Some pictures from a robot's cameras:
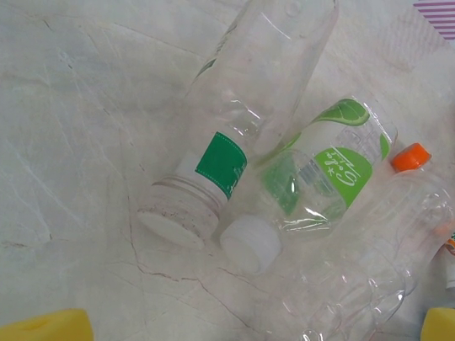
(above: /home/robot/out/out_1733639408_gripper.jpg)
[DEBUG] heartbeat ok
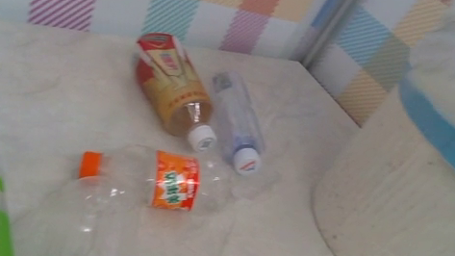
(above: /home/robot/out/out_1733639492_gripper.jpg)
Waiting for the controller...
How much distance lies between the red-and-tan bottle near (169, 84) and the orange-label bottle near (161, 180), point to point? 15.5 cm
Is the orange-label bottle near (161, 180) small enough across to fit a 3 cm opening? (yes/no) no
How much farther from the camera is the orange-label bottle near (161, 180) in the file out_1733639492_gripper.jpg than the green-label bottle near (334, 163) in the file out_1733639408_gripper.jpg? 15.1 cm
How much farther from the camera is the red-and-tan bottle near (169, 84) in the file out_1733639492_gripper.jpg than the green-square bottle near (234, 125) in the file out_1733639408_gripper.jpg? 28.0 cm
